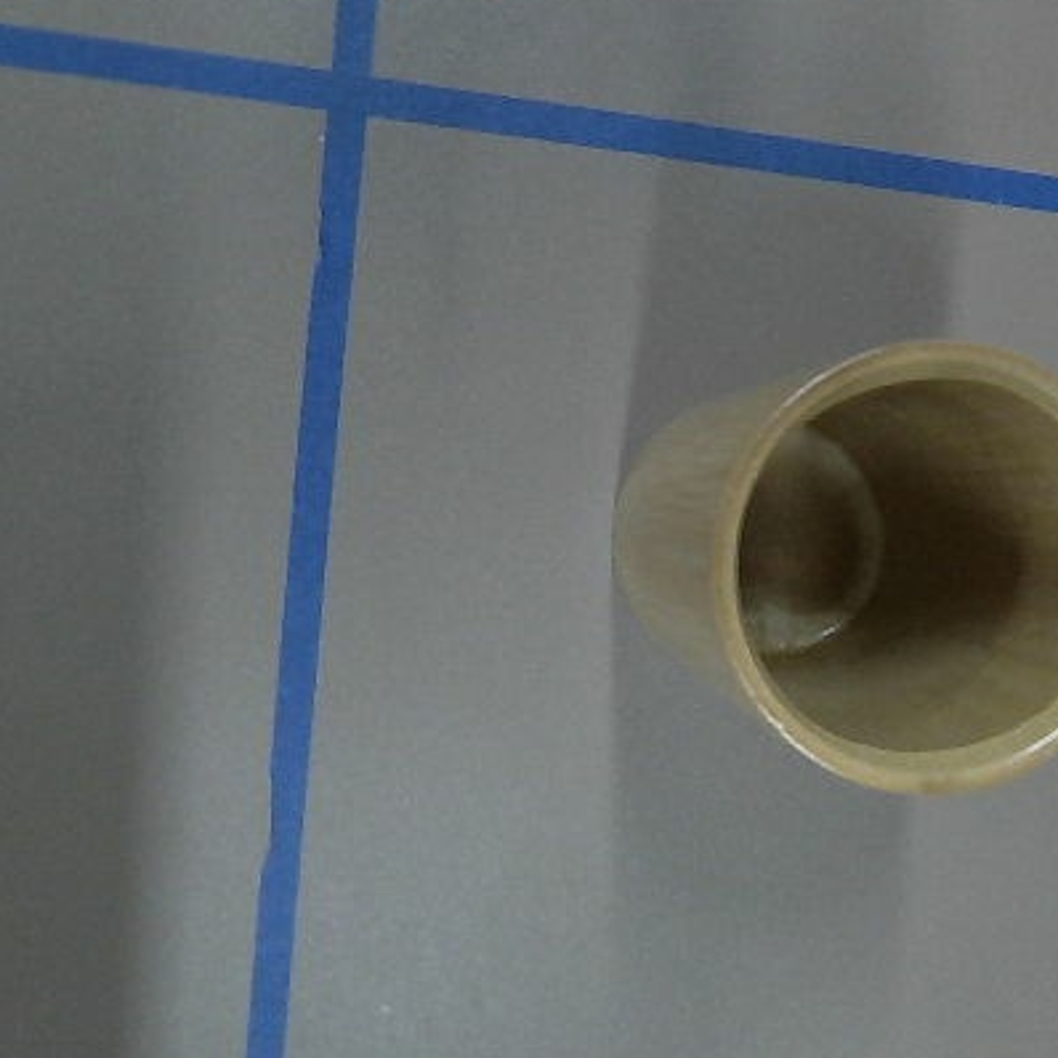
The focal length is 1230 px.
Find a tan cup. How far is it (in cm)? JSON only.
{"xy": [921, 570], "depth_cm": 31.5}
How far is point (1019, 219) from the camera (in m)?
0.35
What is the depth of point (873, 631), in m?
0.33
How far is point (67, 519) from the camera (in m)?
0.32
